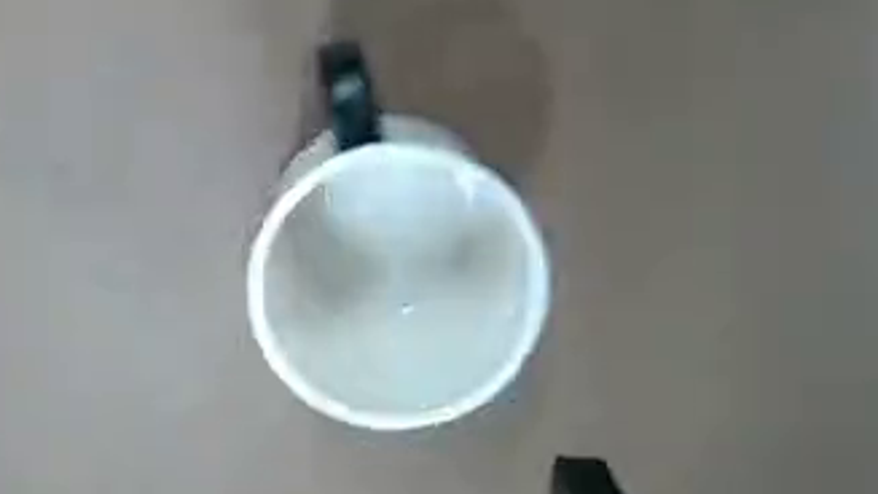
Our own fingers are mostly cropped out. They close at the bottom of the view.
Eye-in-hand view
**Does the white mug appear on the left or right relative to the tool tip? Answer in a sentence.**
To center on the white mug, the arm must translate right.

**The white mug — depth, in inches? Answer in a sentence.**
The white mug lies at roughly 16.5 inches from the camera.

